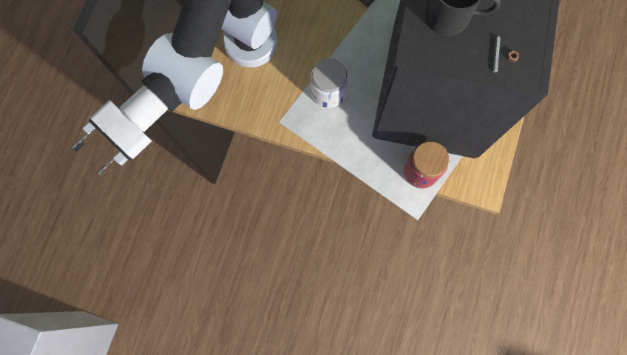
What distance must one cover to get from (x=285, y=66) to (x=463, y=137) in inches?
18.73

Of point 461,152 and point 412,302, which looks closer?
point 461,152

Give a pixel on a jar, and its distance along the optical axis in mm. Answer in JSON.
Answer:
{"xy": [426, 164], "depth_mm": 1176}

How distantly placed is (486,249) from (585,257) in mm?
392

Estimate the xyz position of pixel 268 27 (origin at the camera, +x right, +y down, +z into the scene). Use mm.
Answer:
(-104, -349, 1263)

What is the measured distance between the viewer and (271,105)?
134.0 cm

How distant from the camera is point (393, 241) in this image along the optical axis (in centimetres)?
219.1

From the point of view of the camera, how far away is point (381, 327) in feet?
6.944

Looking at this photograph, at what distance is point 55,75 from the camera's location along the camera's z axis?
7.766 ft

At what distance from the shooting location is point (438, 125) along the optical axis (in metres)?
1.141

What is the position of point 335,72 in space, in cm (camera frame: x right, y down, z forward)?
(5.0, -23.9, 123.9)

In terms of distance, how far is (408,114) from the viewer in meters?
1.117

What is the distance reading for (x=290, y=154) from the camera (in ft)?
7.469

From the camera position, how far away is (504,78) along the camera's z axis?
91.6 centimetres

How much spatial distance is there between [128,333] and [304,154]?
997 mm

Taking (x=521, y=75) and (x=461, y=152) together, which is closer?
(x=521, y=75)

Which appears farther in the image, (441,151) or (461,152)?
(461,152)

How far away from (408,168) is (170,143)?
1.351 m
